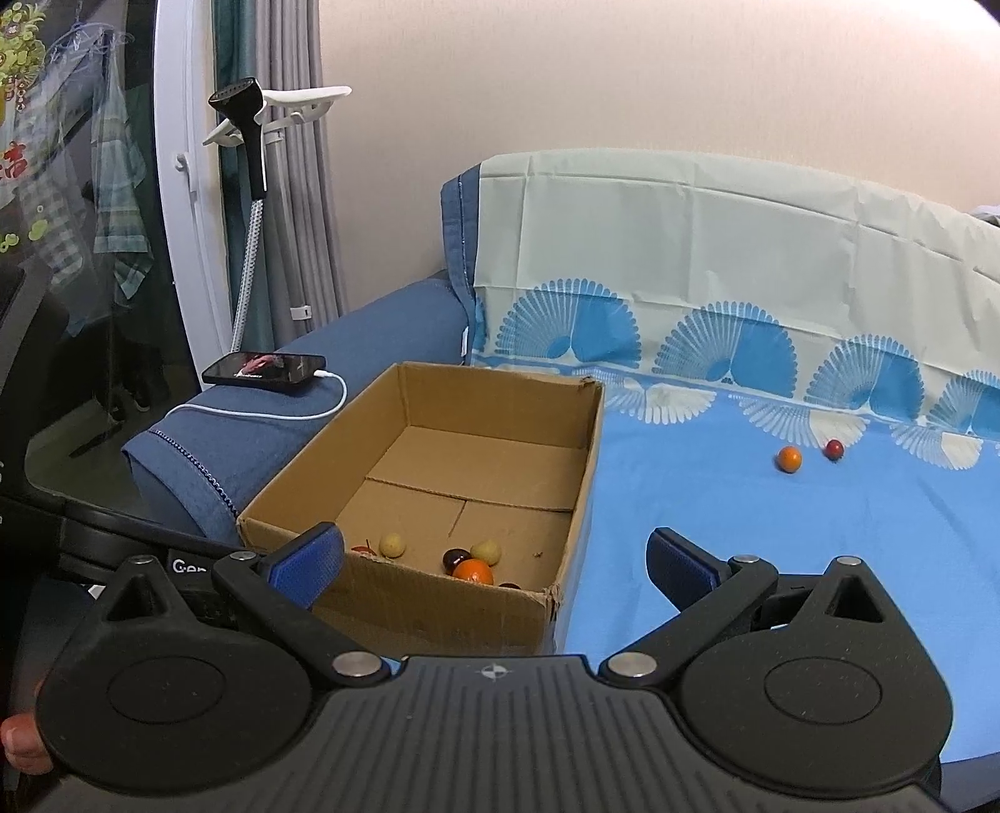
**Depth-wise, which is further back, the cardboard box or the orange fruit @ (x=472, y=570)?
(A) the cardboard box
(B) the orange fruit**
(A) the cardboard box

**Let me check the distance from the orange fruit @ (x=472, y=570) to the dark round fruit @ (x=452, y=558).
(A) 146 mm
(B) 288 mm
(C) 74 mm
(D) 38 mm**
(D) 38 mm

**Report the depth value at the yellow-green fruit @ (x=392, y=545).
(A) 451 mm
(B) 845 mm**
(A) 451 mm

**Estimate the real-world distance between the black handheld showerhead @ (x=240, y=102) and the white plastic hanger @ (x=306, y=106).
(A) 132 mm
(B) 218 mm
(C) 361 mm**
(A) 132 mm

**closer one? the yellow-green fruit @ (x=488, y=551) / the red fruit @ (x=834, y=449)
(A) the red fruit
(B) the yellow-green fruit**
(B) the yellow-green fruit

